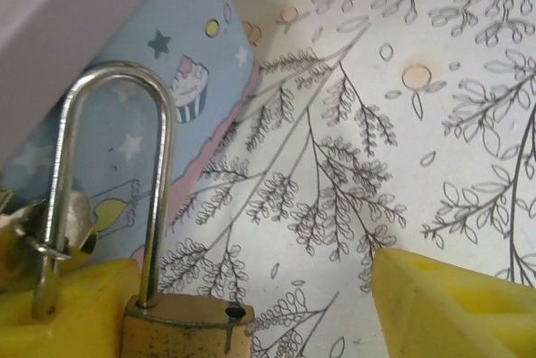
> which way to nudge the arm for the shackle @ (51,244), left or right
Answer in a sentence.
The shackle @ (51,244) is positioned to the gripper's left.
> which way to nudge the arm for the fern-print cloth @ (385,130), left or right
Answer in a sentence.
The fern-print cloth @ (385,130) is positioned to the gripper's right.
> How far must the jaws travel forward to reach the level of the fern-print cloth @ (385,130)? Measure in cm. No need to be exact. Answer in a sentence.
Projected onto the approach axis, the distance from the fingertips to the fern-print cloth @ (385,130) comes to 4 cm.
